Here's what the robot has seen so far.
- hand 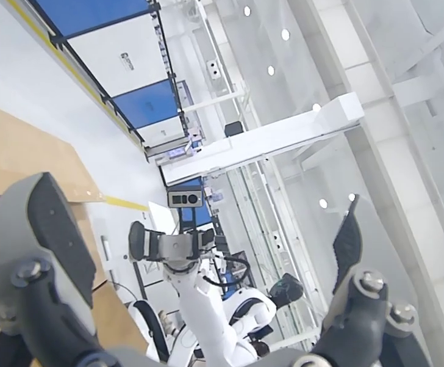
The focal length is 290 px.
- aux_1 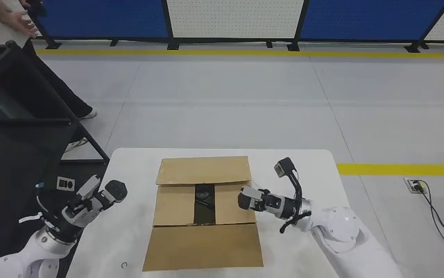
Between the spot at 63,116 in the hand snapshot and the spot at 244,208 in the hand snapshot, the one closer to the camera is the spot at 63,116 in the hand snapshot.
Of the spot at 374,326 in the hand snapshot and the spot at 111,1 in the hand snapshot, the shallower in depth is the spot at 374,326 in the hand snapshot.
